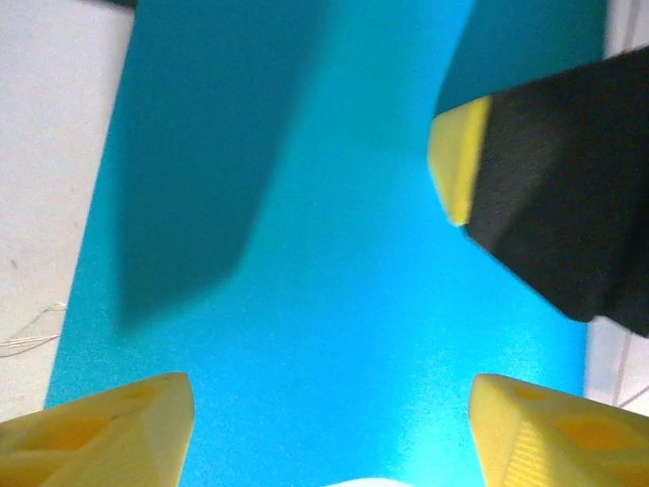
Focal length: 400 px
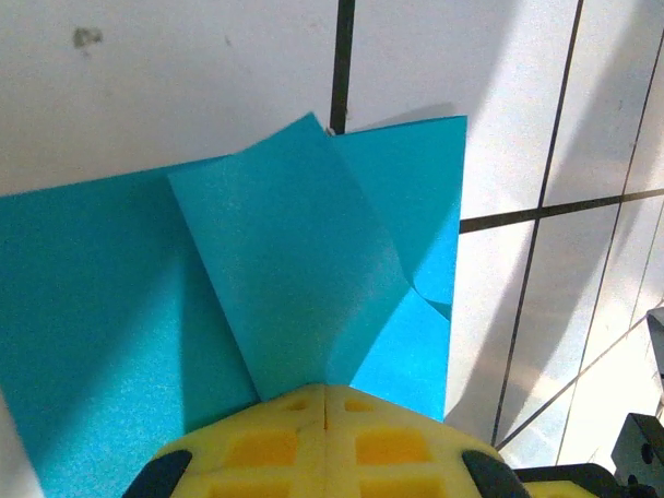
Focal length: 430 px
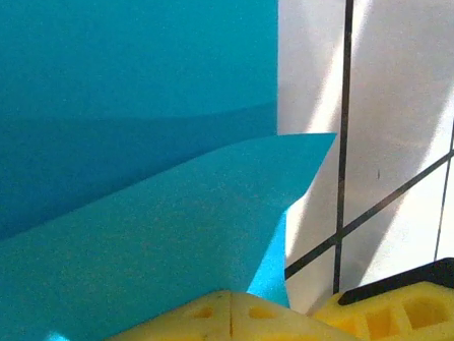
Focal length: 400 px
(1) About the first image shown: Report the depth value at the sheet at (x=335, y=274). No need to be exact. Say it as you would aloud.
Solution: thirteen centimetres
